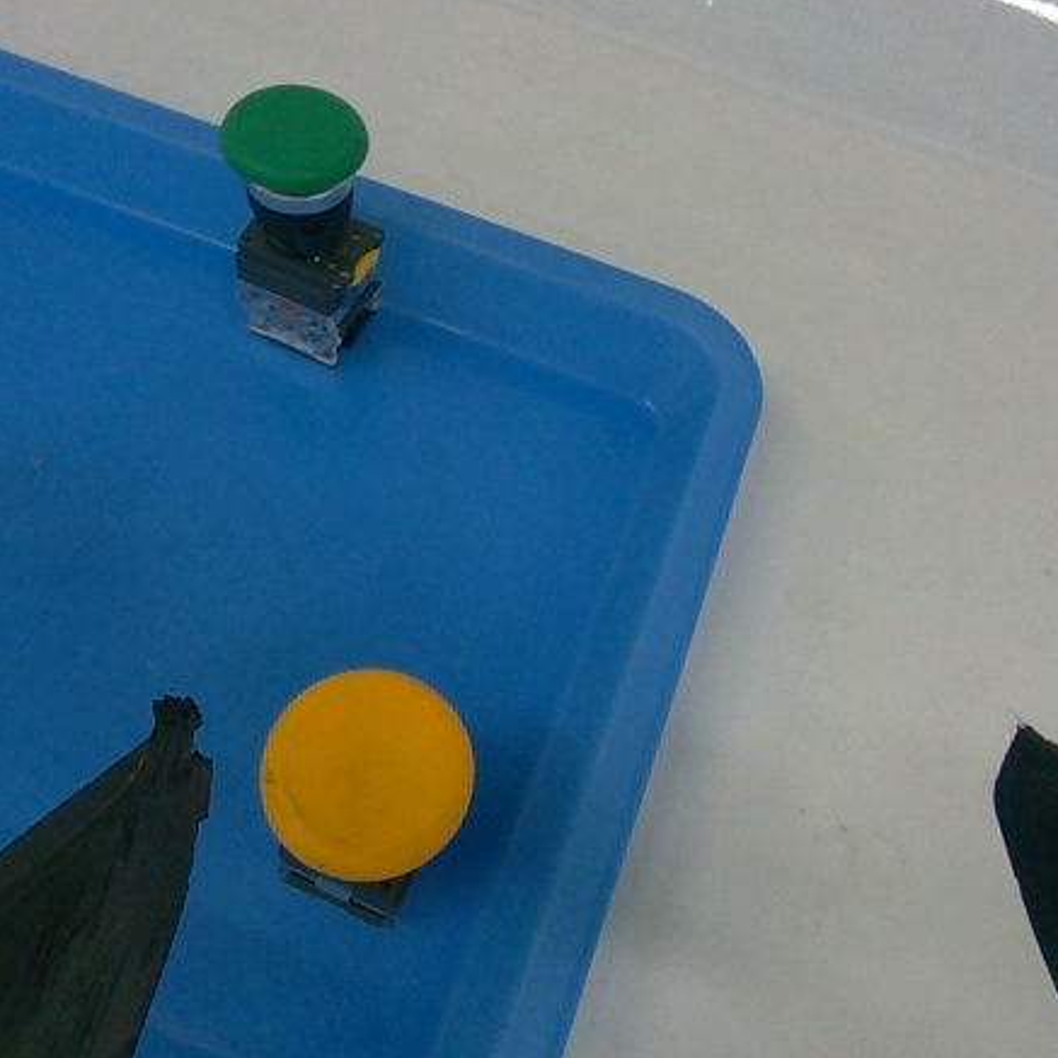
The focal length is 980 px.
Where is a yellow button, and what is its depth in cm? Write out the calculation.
Location: (366, 773)
Edges: (266, 738), (457, 833)
Span in the image = sqrt((457 - 266)**2 + (833 - 738)**2) = 213 px
Physical span ~ 3.8 cm
Depth = focal length * physical span / span in the image = 980 * 3.8 / 213 = 17.5 cm
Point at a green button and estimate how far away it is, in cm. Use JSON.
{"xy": [296, 141], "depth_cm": 24.7}
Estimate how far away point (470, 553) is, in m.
0.281
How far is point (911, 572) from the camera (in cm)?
29.6
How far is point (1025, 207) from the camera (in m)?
0.388
